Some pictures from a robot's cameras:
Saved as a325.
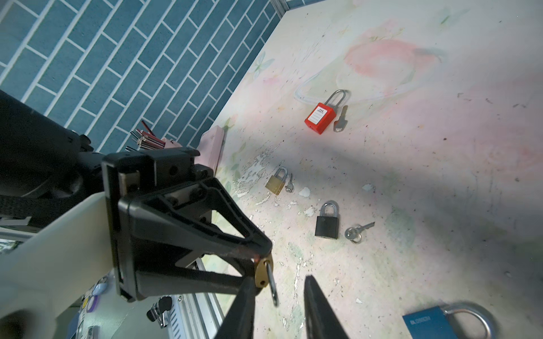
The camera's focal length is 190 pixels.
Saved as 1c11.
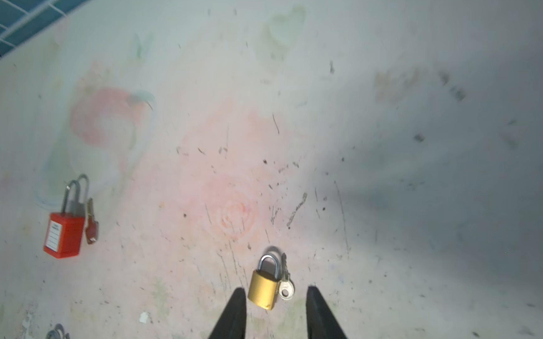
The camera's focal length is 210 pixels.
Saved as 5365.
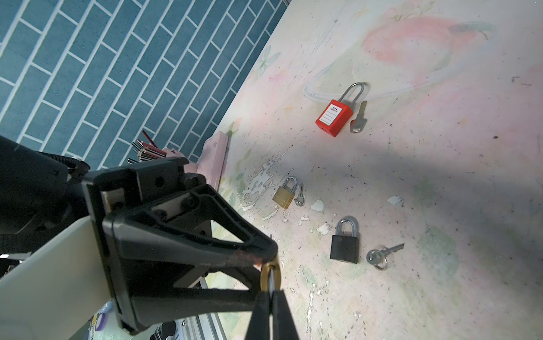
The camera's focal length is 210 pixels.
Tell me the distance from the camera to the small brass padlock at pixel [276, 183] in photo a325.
about 0.370 m
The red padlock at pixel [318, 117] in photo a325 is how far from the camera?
about 0.355 m
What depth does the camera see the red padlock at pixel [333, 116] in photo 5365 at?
about 0.342 m
